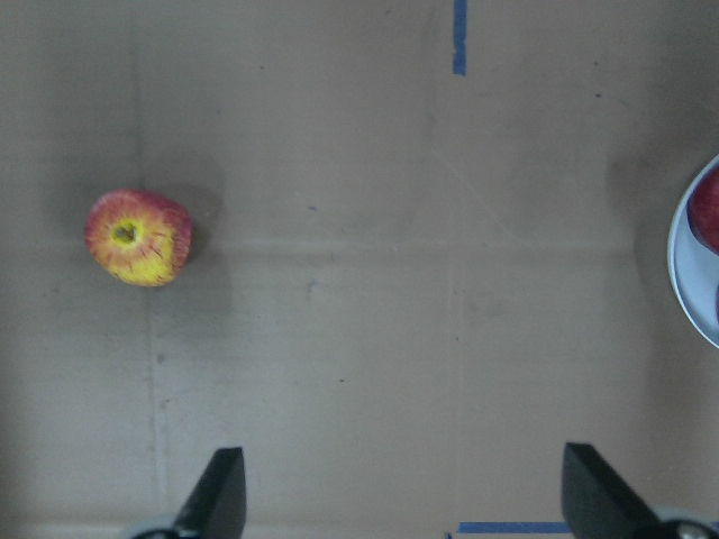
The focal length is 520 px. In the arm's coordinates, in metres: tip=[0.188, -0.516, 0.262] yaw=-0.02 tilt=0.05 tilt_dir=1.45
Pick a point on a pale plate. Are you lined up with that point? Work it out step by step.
Pale plate: at (692, 263)
Spot straight below the gripper: (378, 326)
Offset right in the picture ≈ 0.244 m
Offset up in the picture ≈ 0.046 m
Picture right, in the arm's axes = (cos(yaw), sin(yaw)) = (cos(-0.02), sin(-0.02)) = (1.000, -0.020)
Picture up, in the arm's axes = (-sin(yaw), cos(yaw)) = (0.020, 1.000)
Move = offset right · picture right + offset up · picture up = 0.244 · (1.000, -0.020) + 0.046 · (0.020, 1.000) = (0.245, 0.041) m
Target = tip + move = (0.188, -0.516) + (0.245, 0.041) = (0.433, -0.475) m
Length of the move = √(0.245² + 0.041²) = 0.248 m
Lined up (within 0.02 m)? 0.248 ≥ 0.02, so no
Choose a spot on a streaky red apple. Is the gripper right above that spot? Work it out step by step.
Streaky red apple: at (138, 230)
Spot straight below the gripper: (378, 326)
Offset right in the picture ≈ -0.161 m
Offset up in the picture ≈ 0.079 m
Picture right, in the arm's axes = (cos(yaw), sin(yaw)) = (cos(-0.02), sin(-0.02)) = (1.000, -0.020)
Picture up, in the arm's axes = (-sin(yaw), cos(yaw)) = (0.020, 1.000)
Move = offset right · picture right + offset up · picture up = -0.161 · (1.000, -0.020) + 0.079 · (0.020, 1.000) = (-0.159, 0.082) m
Target = tip + move = (0.188, -0.516) + (-0.159, 0.082) = (0.029, -0.434) m
Length of the move = √((-0.159)² + 0.082²) = 0.179 m
Lined up (within 0.02 m)? 0.179 ≥ 0.02, so no
